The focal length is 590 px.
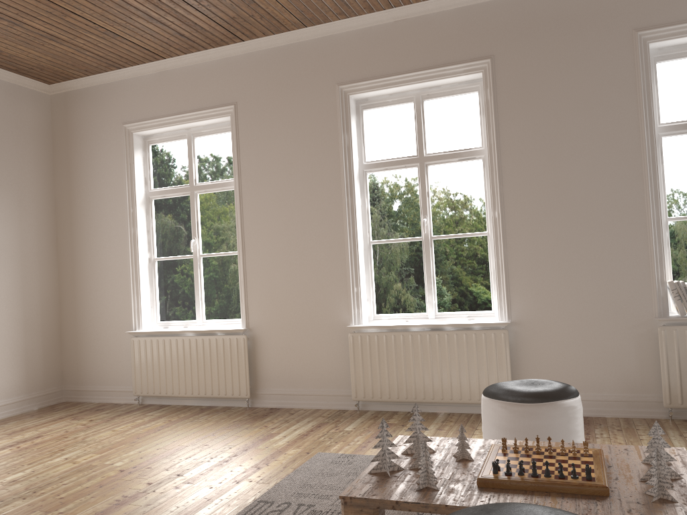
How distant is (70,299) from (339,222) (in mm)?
2893

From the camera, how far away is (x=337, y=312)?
4789 mm

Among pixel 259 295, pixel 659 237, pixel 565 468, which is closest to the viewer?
pixel 565 468

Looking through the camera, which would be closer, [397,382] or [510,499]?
[510,499]

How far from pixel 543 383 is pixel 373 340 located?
5.33 feet

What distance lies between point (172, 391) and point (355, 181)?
2458mm

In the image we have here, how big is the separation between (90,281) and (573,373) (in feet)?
14.3

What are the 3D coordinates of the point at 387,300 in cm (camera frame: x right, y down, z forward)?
(36, 35, 486)

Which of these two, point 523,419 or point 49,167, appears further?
point 49,167

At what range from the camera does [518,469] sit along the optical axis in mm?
2148

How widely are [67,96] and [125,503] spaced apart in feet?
14.2

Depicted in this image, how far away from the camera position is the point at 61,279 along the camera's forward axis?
5.83 meters

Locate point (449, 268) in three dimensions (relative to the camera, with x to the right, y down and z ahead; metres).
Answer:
(0.84, 0.09, 4.68)

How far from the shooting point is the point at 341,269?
4.78 m

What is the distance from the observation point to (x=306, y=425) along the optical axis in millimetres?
4307

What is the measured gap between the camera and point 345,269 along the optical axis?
477 cm

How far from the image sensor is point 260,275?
16.5 ft

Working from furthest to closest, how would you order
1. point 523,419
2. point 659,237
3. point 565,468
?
point 659,237 → point 523,419 → point 565,468

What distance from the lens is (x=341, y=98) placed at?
4.79 meters

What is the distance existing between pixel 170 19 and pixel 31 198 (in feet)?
7.60

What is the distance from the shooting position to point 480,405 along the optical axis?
14.3ft

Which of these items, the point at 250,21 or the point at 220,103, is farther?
the point at 220,103

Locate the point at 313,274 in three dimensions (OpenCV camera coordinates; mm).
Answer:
(-244, 140, 4867)
